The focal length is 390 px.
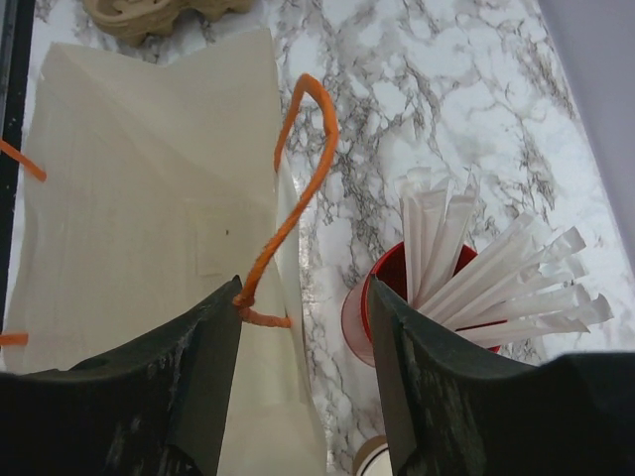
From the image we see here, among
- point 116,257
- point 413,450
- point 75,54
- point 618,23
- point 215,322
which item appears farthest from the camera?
point 618,23

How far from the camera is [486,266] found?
260 mm

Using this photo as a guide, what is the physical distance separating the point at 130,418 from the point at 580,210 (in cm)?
55.1

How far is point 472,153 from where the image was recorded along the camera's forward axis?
1.612 feet

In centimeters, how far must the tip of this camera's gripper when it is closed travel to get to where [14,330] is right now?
12.0

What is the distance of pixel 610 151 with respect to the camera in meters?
0.487

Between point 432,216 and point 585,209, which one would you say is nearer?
point 432,216

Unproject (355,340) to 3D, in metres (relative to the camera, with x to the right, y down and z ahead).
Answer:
(0.036, 0.103, 0.401)

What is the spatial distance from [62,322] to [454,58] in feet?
1.791

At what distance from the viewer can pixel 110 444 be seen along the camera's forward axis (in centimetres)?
5.9

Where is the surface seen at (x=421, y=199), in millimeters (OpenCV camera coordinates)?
(64, -25, 247)

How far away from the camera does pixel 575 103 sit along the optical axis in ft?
1.727

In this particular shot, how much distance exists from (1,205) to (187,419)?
1.610ft

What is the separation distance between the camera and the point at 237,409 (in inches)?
15.48

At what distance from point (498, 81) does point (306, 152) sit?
0.285 metres

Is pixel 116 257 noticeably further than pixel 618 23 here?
No

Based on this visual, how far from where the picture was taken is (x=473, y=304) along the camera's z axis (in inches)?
10.81

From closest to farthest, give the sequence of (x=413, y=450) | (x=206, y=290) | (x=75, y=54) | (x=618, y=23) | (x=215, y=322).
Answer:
(x=413, y=450) < (x=215, y=322) < (x=75, y=54) < (x=206, y=290) < (x=618, y=23)

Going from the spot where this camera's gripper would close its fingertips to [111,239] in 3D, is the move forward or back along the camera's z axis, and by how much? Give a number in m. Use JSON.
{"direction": "forward", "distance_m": 0.095}

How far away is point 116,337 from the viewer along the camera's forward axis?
0.242 m

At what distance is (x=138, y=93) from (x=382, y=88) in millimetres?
365

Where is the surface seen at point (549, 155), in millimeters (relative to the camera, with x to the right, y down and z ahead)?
(295, -109, 498)

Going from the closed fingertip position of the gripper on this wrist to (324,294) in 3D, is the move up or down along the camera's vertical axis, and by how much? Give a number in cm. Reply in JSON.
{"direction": "down", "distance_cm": 4.0}

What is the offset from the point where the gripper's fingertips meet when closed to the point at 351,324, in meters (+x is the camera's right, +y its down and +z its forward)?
(0.038, 0.067, 0.251)

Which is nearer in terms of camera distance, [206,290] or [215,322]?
[215,322]

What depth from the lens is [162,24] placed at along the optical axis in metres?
0.463

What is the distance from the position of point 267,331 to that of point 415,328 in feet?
1.110
